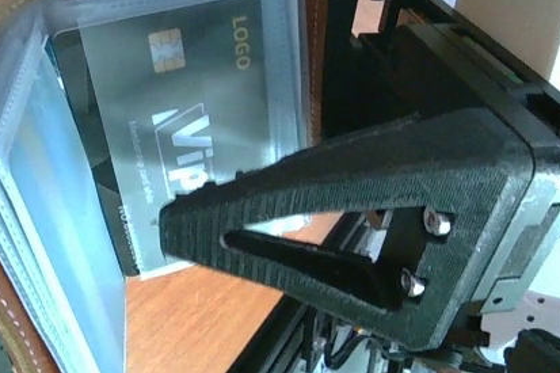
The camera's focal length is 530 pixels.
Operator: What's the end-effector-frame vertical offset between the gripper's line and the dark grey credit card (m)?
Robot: up by 0.034 metres
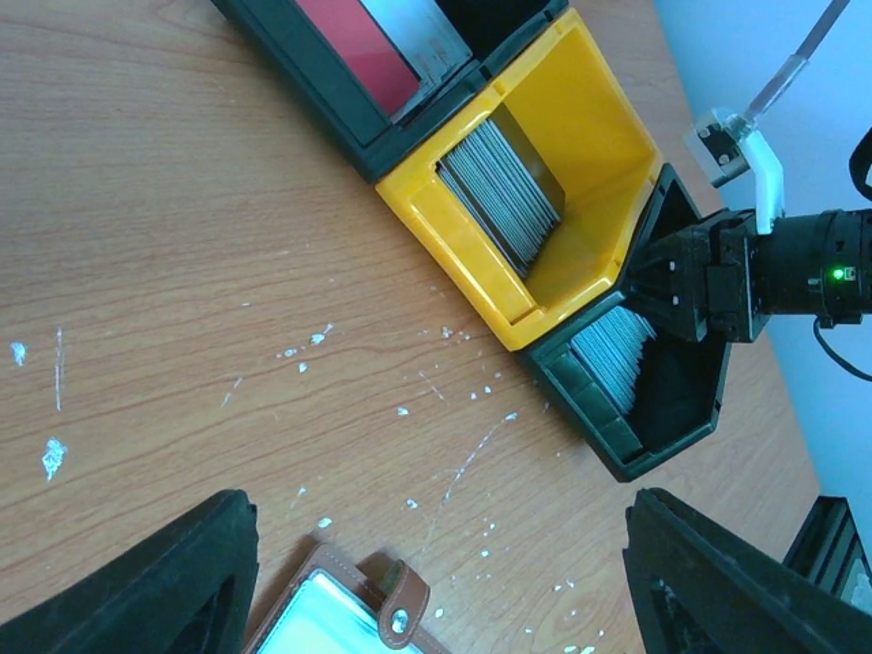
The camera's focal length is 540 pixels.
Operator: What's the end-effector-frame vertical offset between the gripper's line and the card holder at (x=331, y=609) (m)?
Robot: down by 0.128 metres
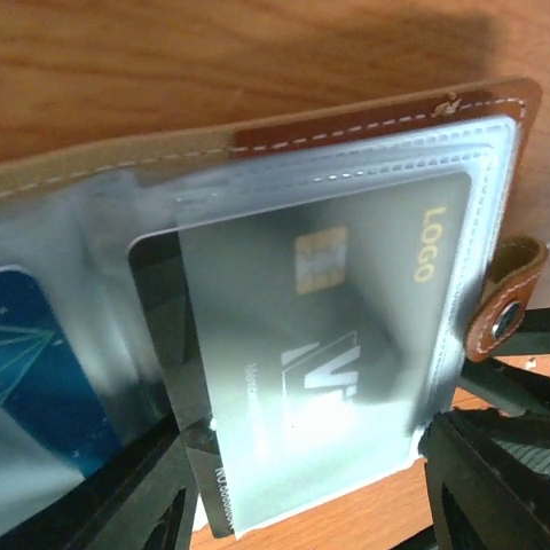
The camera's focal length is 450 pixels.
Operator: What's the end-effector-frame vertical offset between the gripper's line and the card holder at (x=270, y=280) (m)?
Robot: up by 0.042 metres
